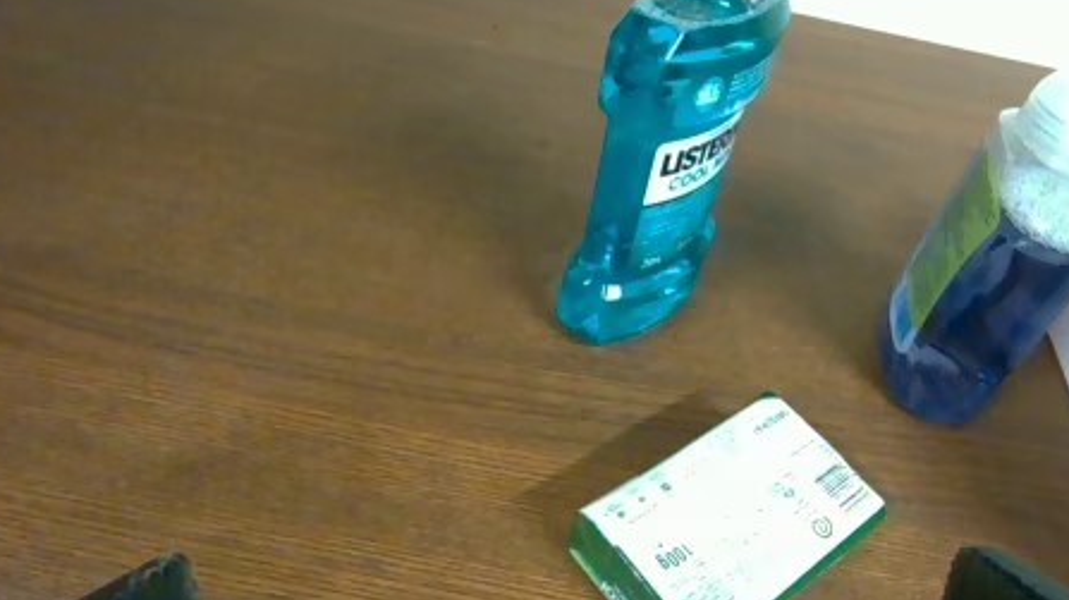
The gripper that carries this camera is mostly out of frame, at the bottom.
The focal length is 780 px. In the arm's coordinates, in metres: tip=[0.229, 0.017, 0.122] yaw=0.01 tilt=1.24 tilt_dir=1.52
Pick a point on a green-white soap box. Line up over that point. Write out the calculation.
Green-white soap box: pixel (725, 534)
Spot straight below the gripper: below the image
Offset right in the image ≈ 0.061 m
Offset up in the image ≈ 0.073 m
Image right, in the arm's axes = (cos(yaw), sin(yaw)) = (cos(0.01), sin(0.01)) = (1.000, 0.010)
Image up, in the arm's axes = (-sin(yaw), cos(yaw)) = (-0.010, 1.000)
Move = offset right × image right + offset up × image up = 0.061 × (1.000, 0.010) + 0.073 × (-0.010, 1.000) = (0.060, 0.074) m
Target = tip + move = (0.229, 0.017) + (0.060, 0.074) = (0.289, 0.091) m
Length of the move = √(0.060² + 0.074²) = 0.095 m
Lined up to begin with (within 0.02 m)? 0.095 ≥ 0.02, so no
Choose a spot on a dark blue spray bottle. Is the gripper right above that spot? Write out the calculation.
Dark blue spray bottle: pixel (1015, 259)
Spot straight below the gripper: below the image
Offset right in the image ≈ 0.156 m
Offset up in the image ≈ 0.153 m
Image right, in the arm's axes = (cos(yaw), sin(yaw)) = (cos(0.01), sin(0.01)) = (1.000, 0.010)
Image up, in the arm's axes = (-sin(yaw), cos(yaw)) = (-0.010, 1.000)
Move = offset right × image right + offset up × image up = 0.156 × (1.000, 0.010) + 0.153 × (-0.010, 1.000) = (0.154, 0.155) m
Target = tip + move = (0.229, 0.017) + (0.154, 0.155) = (0.383, 0.172) m
Length of the move = √(0.154² + 0.155²) = 0.218 m
Lined up (within 0.02 m)? 0.218 ≥ 0.02, so no
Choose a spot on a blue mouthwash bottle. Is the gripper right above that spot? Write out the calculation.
Blue mouthwash bottle: pixel (668, 151)
Spot straight below the gripper: below the image
Offset right in the image ≈ 0.036 m
Offset up in the image ≈ 0.173 m
Image right, in the arm's axes = (cos(yaw), sin(yaw)) = (cos(0.01), sin(0.01)) = (1.000, 0.010)
Image up, in the arm's axes = (-sin(yaw), cos(yaw)) = (-0.010, 1.000)
Move = offset right × image right + offset up × image up = 0.036 × (1.000, 0.010) + 0.173 × (-0.010, 1.000) = (0.034, 0.173) m
Target = tip + move = (0.229, 0.017) + (0.034, 0.173) = (0.263, 0.190) m
Length of the move = √(0.034² + 0.173²) = 0.176 m
Lined up (within 0.02 m)? 0.176 ≥ 0.02, so no
